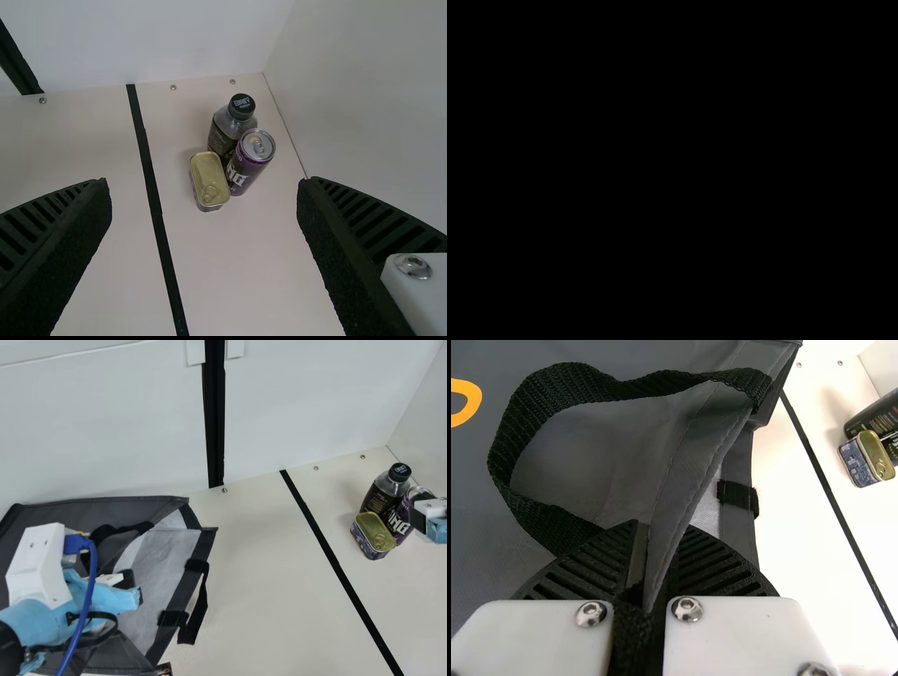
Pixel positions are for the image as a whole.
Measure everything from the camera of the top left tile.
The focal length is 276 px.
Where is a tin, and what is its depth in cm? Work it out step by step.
Location: (208, 179)
Endpoints: (202, 152), (215, 206)
Apparent size = √((215 - 202)² + (206 - 152)²) = 56 px
True size ≈ 10.1 cm
Depth = focal length × true size / apparent size = 276 × 10.1 / 56 = 49.8 cm
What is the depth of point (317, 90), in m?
0.503
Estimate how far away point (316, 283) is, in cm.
48.6
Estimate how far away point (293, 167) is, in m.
0.580
